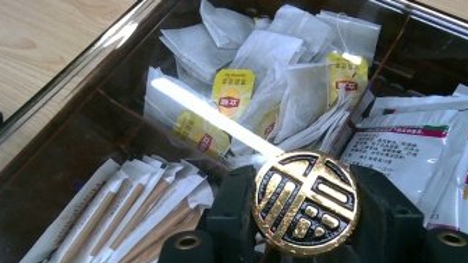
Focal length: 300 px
### Does the round black-and-gold foil-wrapped disc surpass 4.2 cm in width?
no

